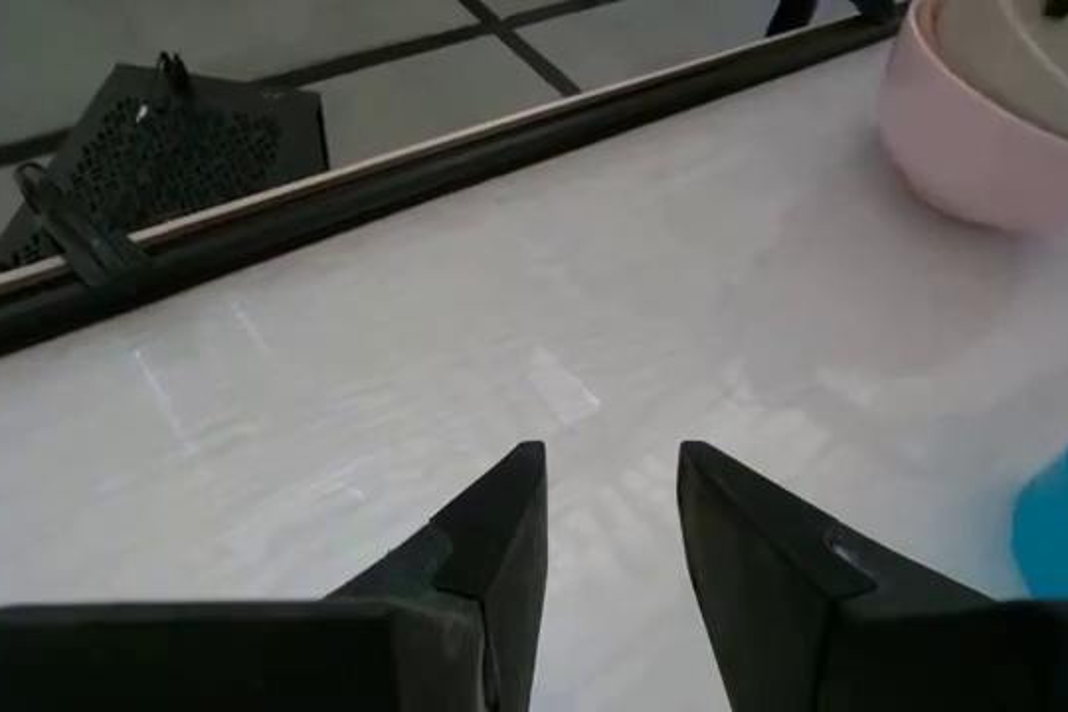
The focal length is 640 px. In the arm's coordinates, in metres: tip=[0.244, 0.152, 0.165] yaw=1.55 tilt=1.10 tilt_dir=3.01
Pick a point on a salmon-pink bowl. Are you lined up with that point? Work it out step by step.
Salmon-pink bowl: at (997, 171)
Spot straight below the gripper: below the picture
Gap right in the picture: about 0.271 m
Gap up in the picture: about 0.278 m
Picture right, in the arm's axes = (cos(yaw), sin(yaw)) = (cos(1.55), sin(1.55)) = (0.021, 1.000)
Picture up, in the arm's axes = (-sin(yaw), cos(yaw)) = (-1.000, 0.021)
Move = gap right * picture right + gap up * picture up = 0.271 * (0.021, 1.000) + 0.278 * (-1.000, 0.021) = (-0.272, 0.277) m
Goal = tip + move = (0.244, 0.152) + (-0.272, 0.277) = (-0.028, 0.429) m
Length of the move = sqrt((-0.272)^2 + 0.277^2) = 0.388 m
Lined up (within 0.02 m)? 0.388 >= 0.02, so no
